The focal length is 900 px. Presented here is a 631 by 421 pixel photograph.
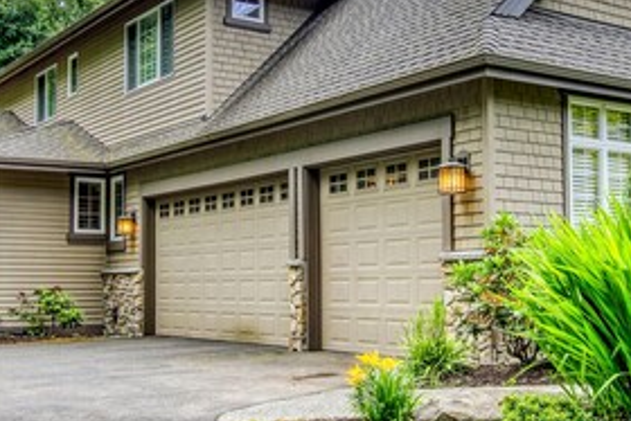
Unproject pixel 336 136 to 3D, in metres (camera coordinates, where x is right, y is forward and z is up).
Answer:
(0.25, 10.21, 0.85)

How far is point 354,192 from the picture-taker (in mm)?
10297

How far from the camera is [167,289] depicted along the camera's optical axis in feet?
45.4

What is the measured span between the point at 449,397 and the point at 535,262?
1022 mm

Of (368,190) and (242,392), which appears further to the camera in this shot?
(368,190)

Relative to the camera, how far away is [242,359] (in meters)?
9.99

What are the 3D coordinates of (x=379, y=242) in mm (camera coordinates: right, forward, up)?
(709, 9914, -342)

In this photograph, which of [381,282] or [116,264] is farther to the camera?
[116,264]

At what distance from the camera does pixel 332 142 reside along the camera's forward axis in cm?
1027

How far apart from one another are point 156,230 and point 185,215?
0.95 m

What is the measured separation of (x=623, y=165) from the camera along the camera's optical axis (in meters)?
9.60

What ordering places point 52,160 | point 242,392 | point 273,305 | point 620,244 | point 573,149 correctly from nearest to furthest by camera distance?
1. point 620,244
2. point 242,392
3. point 573,149
4. point 273,305
5. point 52,160

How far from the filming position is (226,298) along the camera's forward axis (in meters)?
12.4

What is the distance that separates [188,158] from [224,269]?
68.4 inches

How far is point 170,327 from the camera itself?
13781mm

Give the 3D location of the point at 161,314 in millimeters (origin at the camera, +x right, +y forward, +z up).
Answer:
(-2368, 13996, -1586)

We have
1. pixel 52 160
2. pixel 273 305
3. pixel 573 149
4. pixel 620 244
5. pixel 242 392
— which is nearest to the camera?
pixel 620 244

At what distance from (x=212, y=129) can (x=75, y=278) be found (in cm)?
481

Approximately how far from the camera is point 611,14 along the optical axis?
10553 mm

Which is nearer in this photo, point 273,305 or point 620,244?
point 620,244

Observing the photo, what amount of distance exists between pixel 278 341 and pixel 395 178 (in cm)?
284

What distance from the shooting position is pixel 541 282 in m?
4.80

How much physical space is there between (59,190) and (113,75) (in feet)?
7.24
